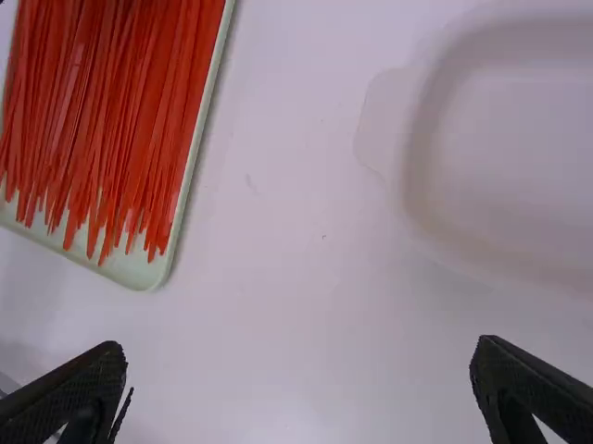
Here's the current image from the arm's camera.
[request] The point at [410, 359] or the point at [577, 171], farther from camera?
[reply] the point at [410, 359]
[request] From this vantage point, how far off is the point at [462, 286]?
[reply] around 0.230 m
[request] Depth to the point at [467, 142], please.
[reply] around 0.226 m
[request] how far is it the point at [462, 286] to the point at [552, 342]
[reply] around 0.057 m
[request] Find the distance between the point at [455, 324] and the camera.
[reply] around 0.231 m
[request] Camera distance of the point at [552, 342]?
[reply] around 0.211 m
